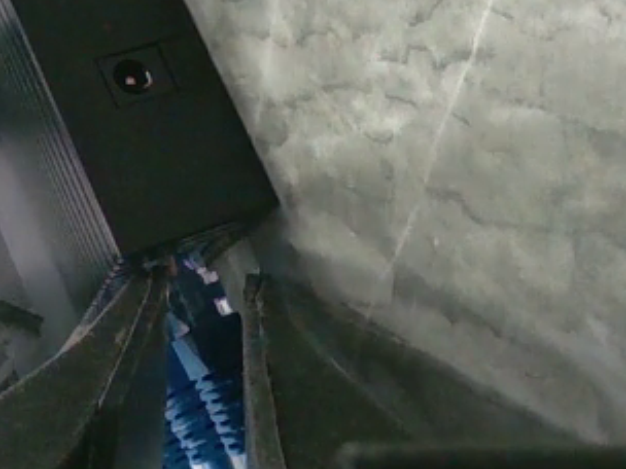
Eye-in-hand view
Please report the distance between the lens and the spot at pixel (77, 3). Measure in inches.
6 in
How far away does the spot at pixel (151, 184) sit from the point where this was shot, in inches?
5 in
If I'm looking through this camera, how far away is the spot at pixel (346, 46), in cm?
11 cm
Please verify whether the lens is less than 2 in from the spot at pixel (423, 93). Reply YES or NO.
NO
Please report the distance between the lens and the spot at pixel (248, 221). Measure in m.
0.14 m
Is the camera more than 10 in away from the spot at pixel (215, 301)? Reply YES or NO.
NO
